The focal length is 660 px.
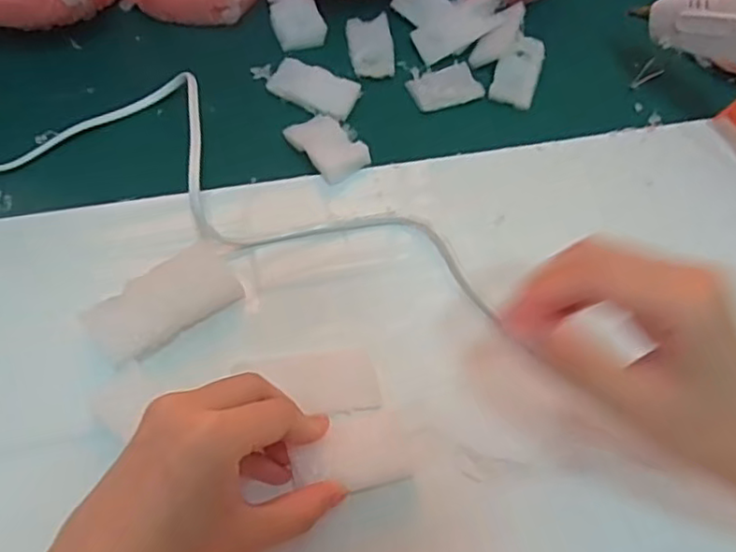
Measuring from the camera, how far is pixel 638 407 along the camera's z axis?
24.3 centimetres

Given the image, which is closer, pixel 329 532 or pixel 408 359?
pixel 329 532

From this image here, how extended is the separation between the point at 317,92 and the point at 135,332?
0.624 ft

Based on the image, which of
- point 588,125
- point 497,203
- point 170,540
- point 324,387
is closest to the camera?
point 170,540

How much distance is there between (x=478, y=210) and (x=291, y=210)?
104mm

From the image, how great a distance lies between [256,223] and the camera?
355mm

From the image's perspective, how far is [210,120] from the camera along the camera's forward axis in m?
0.395

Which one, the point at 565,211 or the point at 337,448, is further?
the point at 565,211

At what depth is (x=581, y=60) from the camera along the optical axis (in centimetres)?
44.9

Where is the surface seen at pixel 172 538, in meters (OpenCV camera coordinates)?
(-0.064, 0.086, 0.215)

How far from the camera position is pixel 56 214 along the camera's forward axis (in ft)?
1.155

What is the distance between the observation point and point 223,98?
1.331 ft

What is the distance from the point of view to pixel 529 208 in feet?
1.240

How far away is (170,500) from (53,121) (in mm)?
267

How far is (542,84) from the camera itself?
434 mm

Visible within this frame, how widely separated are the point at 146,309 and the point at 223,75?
0.179 metres

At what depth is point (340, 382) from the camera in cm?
31.6

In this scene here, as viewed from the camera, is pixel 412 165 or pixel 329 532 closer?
pixel 329 532

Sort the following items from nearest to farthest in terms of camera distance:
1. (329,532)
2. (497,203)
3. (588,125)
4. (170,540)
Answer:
(170,540), (329,532), (497,203), (588,125)

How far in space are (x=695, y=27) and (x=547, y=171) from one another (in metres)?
0.118

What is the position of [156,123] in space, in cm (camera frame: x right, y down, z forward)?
(-12.7, -9.1, 39.1)

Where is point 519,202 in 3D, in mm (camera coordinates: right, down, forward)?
(86, -42, 378)

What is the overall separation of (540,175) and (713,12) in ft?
0.425
